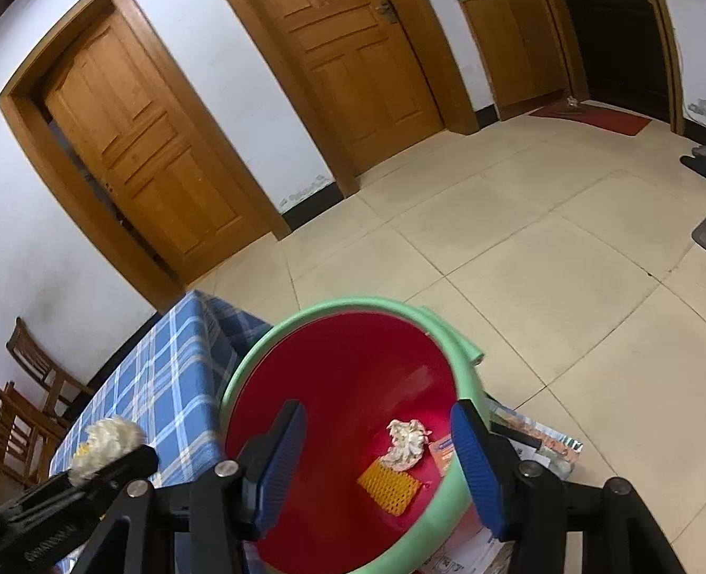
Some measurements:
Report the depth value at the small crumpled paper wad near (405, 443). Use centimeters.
38.4
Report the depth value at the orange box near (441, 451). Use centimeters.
33.9
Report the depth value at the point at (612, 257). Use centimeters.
75.0
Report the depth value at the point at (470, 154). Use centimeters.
158.9
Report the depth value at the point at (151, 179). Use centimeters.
163.9
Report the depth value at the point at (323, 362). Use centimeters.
33.1
